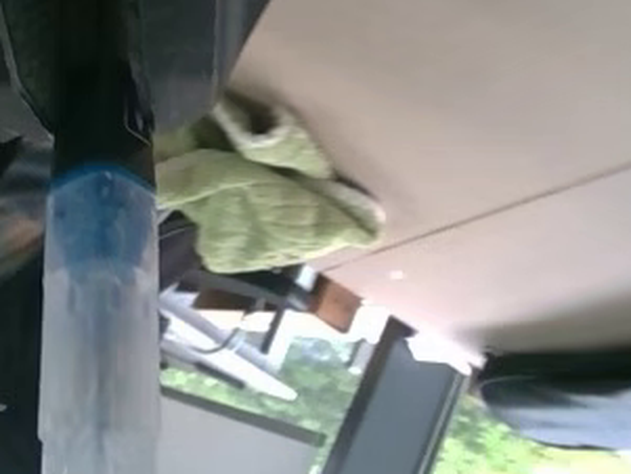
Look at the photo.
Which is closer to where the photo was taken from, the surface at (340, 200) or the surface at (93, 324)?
the surface at (93, 324)
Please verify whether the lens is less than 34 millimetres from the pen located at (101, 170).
no
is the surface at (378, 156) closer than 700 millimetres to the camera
yes
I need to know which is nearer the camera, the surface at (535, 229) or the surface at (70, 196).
the surface at (70, 196)
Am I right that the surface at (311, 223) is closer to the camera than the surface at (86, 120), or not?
no
